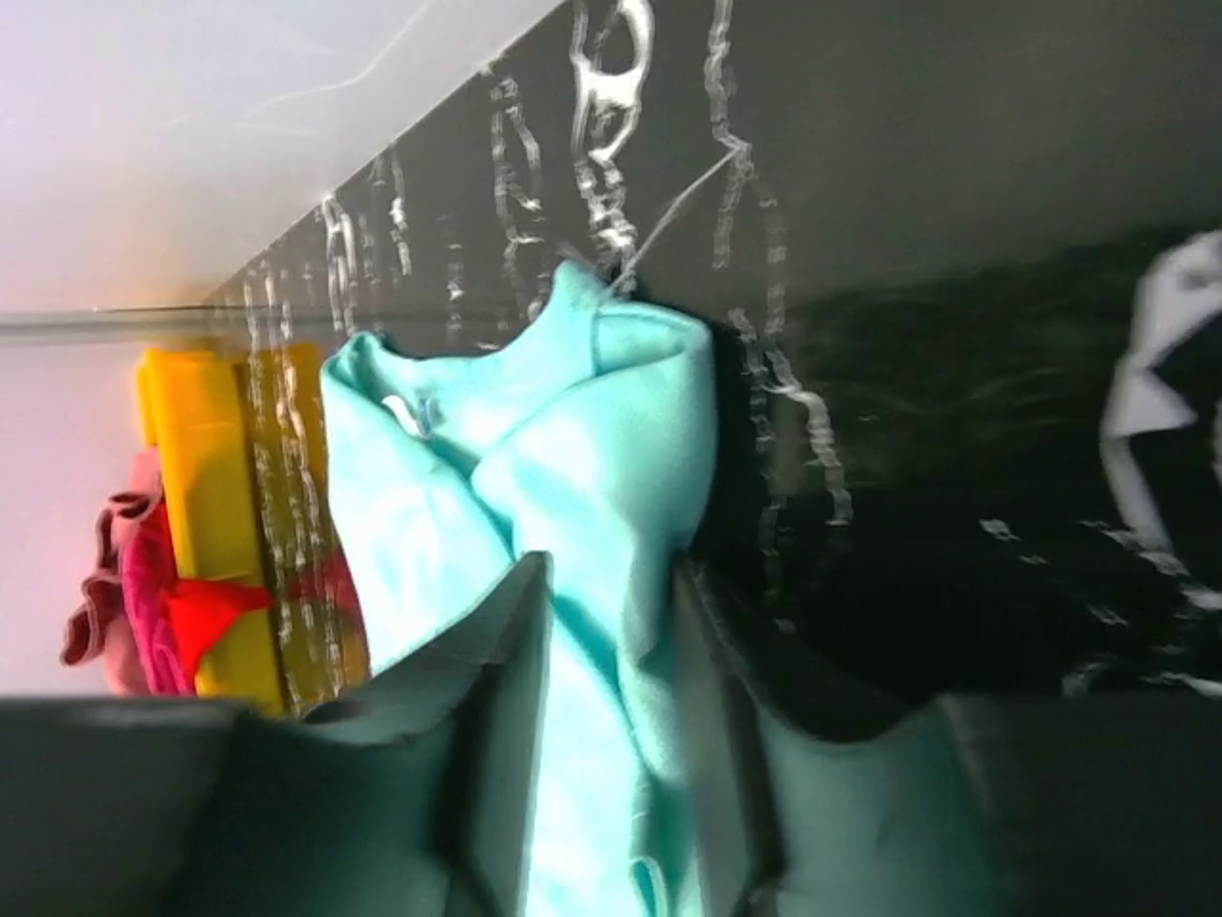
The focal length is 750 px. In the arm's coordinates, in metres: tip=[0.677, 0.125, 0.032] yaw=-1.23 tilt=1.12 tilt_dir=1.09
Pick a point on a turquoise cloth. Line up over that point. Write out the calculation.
Turquoise cloth: at (566, 444)
Where the gripper would land: (615, 562)
Offset right in the image ≈ -0.018 m
Offset up in the image ≈ 0.022 m
Image right, in the arm's axes = (cos(yaw), sin(yaw)) = (cos(-1.23), sin(-1.23)) = (0.334, -0.942)
Image up, in the arm's axes = (-sin(yaw), cos(yaw)) = (0.942, 0.334)
Move = offset right × image right + offset up × image up = -0.018 × (0.334, -0.942) + 0.022 × (0.942, 0.334) = (0.015, 0.024) m
New position = tip + move = (0.677, 0.125) + (0.015, 0.024) = (0.692, 0.149) m
Length of the move = √(0.015² + 0.024²) = 0.028 m
Lined up already (within 0.02 m)? 0.028 ≥ 0.02, so no
